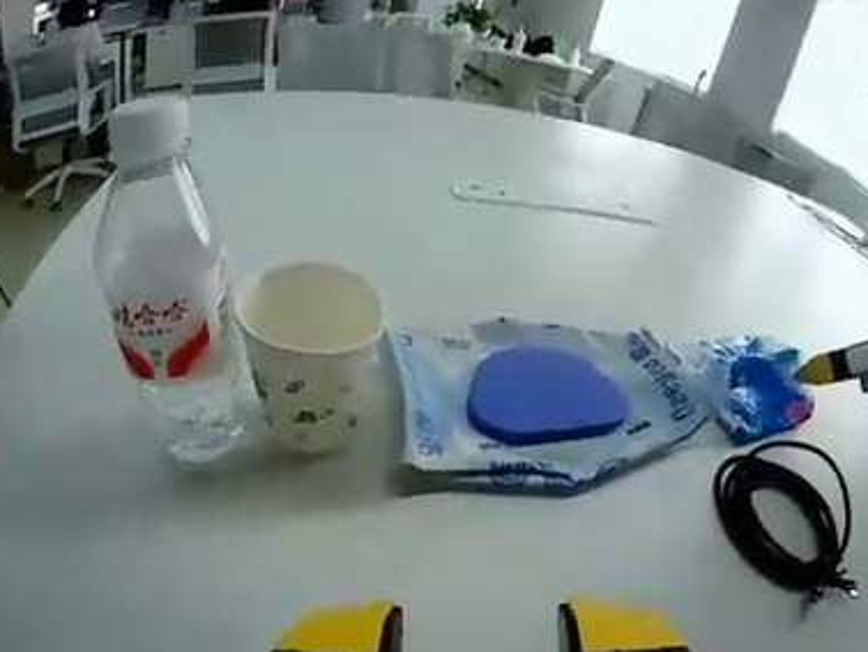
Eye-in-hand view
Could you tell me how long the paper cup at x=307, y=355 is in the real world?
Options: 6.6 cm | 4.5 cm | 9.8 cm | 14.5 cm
9.8 cm
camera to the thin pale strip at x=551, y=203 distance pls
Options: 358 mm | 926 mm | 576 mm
576 mm
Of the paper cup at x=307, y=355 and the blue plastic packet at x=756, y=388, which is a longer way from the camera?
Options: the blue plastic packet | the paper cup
the blue plastic packet
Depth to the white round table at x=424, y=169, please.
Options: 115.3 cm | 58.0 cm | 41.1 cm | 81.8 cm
58.0 cm
